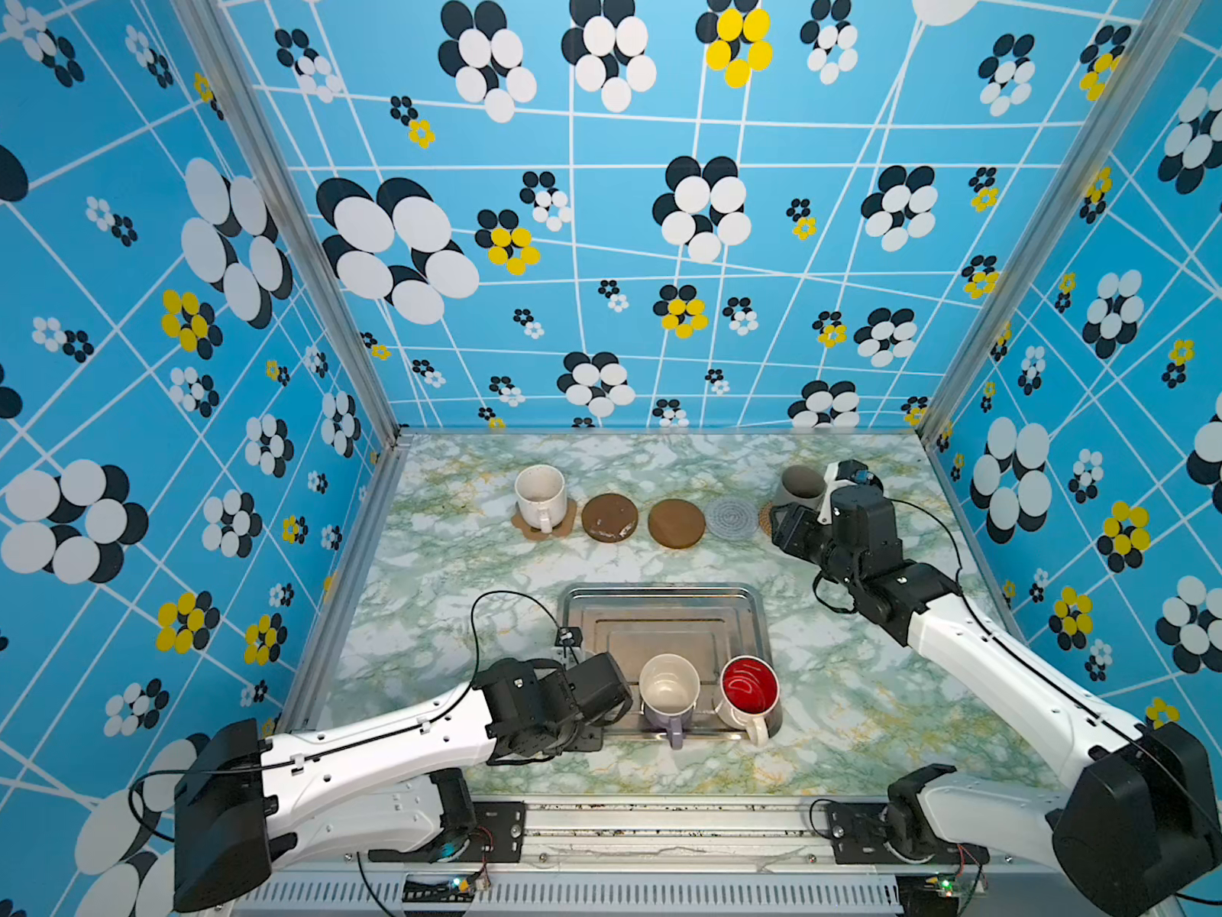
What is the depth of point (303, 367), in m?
0.959
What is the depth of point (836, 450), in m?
1.203
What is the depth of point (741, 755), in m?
0.816
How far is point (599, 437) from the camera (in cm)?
123.1
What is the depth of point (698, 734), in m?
0.844
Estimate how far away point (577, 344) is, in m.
1.113
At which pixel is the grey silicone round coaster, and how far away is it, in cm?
(730, 518), 107.6 cm
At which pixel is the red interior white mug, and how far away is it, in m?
(750, 685), 0.860 m
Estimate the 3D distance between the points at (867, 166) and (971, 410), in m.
0.534
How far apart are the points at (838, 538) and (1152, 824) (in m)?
0.335
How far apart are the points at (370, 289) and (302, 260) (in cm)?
11.0
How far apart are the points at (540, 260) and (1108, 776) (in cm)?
96.3
